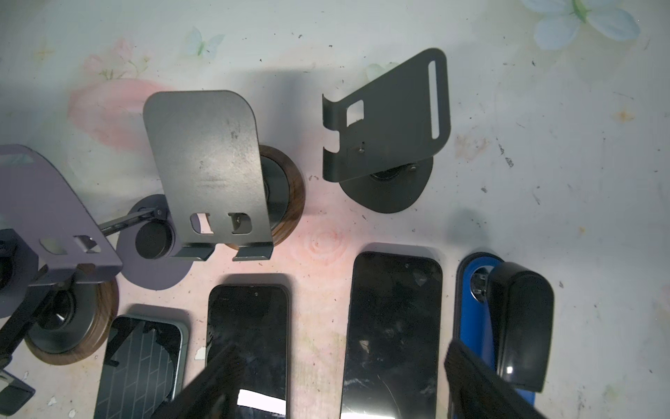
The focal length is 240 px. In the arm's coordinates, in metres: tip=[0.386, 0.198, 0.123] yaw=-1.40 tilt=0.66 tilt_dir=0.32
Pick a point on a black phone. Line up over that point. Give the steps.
Black phone: at (247, 313)
Where the gripper would land: (352, 308)
Gap right in the picture ≈ -0.090 m
Gap up in the picture ≈ -0.005 m
Picture right, in the arm's axes = (cos(yaw), sin(yaw)) = (cos(-1.40), sin(-1.40)) = (0.170, -0.985)
Picture up, in the arm's axes = (-sin(yaw), cos(yaw)) = (0.985, 0.170)
Move = gap right × picture right + gap up × picture up = -0.090 × (0.170, -0.985) + (-0.005) × (0.985, 0.170) = (-0.020, 0.088) m
Target = tip + move = (0.386, 0.198) + (-0.020, 0.088) = (0.366, 0.286) m
Distance to move = √((-0.020)² + 0.088²) = 0.090 m
Already lined up (within 0.02 m)? 0.090 ≥ 0.02, so no
